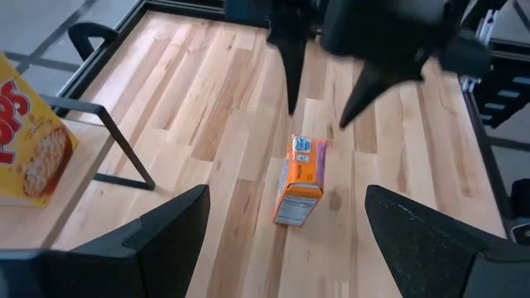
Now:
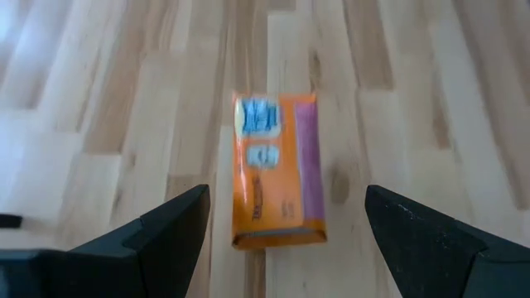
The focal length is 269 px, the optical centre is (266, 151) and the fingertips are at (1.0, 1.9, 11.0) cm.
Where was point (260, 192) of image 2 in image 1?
[300, 171]
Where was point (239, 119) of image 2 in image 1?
[295, 143]
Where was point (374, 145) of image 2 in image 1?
[360, 183]
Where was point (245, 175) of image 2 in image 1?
[295, 164]
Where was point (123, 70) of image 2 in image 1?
[219, 117]
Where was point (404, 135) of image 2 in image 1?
[379, 181]
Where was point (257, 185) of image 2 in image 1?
[299, 168]
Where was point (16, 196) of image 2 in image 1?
[153, 173]
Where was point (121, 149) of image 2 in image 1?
[212, 159]
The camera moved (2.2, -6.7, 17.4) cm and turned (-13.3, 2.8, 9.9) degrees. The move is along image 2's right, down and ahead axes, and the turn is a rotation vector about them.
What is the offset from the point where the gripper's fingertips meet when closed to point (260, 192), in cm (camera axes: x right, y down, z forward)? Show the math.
In image 1: (300, 171)
Lens distortion: small
Without the rotation = (300, 171) rotated by (13.3, -2.8, -9.9) degrees = (285, 103)
Disparity in y = 103 - 192 = -89 px
Pixels from centre = 103 - 151 = -48 px
Depth = (focal length * move down - pixels from centre * move ahead) / disparity = (269 * (-6.7) - (-48) * 17.4) / (-89) = (-1802.3 - (-835.2)) / (-89) = -967.1 / (-89) = 10.9 cm
Right of the camera = (x - centre x) * depth / focal length = (260 - 266) * 10.9 / 269 = -0.2 cm
Down from the camera = (y - centre y) * depth / focal length = (192 - 151) * 10.9 / 269 = 1.7 cm
Offset = (right, down, depth) - fingertips = (-0.2, 1.7, 10.9) - (1.0, 1.9, 11.0) = (-1.2, -0.2, -0.1) cm
Between the fingers? yes
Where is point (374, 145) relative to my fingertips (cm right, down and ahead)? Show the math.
In image 1: (360, 183)
Lens distortion: small
Without the rotation = (360, 183) rotated by (13.3, -2.8, -9.9) degrees = (345, 105)
Disparity in y = 105 - 145 = -40 px
Pixels from centre = 105 - 151 = -46 px
Depth = (focal length * move down - pixels from centre * move ahead) / disparity = (269 * (-6.7) - (-46) * 17.4) / (-40) = (-1802.3 - (-800.4)) / (-40) = -1001.9 / (-40) = 25.0 cm
Right of the camera = (x - centre x) * depth / focal length = (374 - 266) * 25.0 / 269 = 10.0 cm
Down from the camera = (y - centre y) * depth / focal length = (145 - 151) * 25.0 / 269 = -0.6 cm
Offset = (right, down, depth) - fingertips = (10.0, -0.6, 25.0) - (1.0, 1.9, 11.0) = (9.0, -2.5, 14.0) cm
Between the fingers? no
